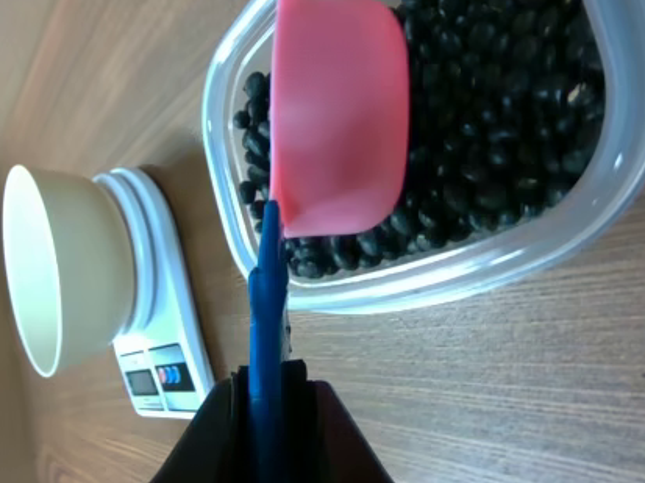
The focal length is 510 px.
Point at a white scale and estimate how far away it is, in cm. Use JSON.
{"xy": [158, 344], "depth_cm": 41.4}
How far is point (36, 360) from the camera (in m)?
0.417
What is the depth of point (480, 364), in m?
0.214
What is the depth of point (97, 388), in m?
0.630
